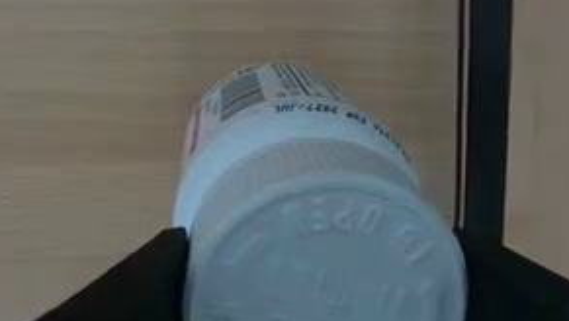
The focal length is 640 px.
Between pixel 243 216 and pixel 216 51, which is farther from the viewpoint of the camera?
pixel 216 51

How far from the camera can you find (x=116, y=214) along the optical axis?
203 mm

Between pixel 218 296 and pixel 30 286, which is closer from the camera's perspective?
pixel 218 296

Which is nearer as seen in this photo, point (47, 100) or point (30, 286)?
point (47, 100)

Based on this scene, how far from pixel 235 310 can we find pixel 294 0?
120 mm

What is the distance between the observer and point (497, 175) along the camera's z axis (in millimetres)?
174

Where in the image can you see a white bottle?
(311, 259)

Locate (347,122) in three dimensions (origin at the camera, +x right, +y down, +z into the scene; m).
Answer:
(0.012, -0.007, 0.119)

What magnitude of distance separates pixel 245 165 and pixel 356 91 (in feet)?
0.33

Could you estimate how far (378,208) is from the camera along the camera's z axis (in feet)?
0.31

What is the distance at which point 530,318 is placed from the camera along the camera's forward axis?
0.08 metres

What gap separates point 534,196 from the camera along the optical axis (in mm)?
369

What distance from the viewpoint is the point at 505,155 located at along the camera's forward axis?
0.17m

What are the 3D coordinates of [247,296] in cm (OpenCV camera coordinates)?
(-0.6, 2.0, 9.5)

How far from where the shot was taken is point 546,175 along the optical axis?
0.37 meters

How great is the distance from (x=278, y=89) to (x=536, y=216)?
0.921 ft

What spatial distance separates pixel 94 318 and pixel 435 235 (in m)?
0.05

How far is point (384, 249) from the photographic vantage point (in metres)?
0.10
